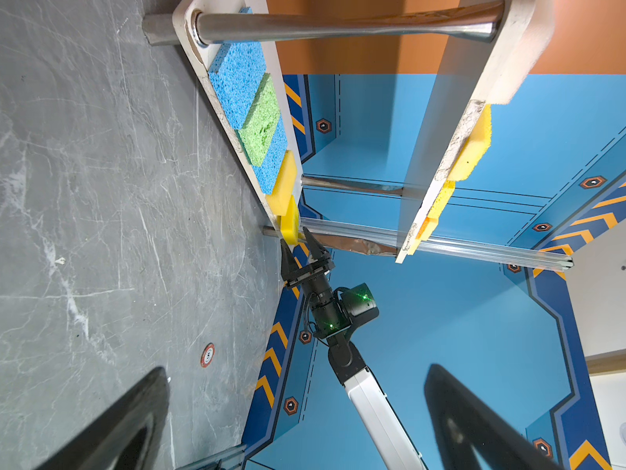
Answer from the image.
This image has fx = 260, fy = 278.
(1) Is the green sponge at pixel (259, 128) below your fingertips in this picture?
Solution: No
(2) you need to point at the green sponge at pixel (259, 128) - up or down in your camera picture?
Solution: Up
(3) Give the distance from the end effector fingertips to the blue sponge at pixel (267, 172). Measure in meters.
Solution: About 0.392 m
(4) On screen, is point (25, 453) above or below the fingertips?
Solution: Below
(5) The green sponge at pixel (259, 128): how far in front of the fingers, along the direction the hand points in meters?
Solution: About 0.349 m
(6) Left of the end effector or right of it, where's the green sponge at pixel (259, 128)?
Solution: Left
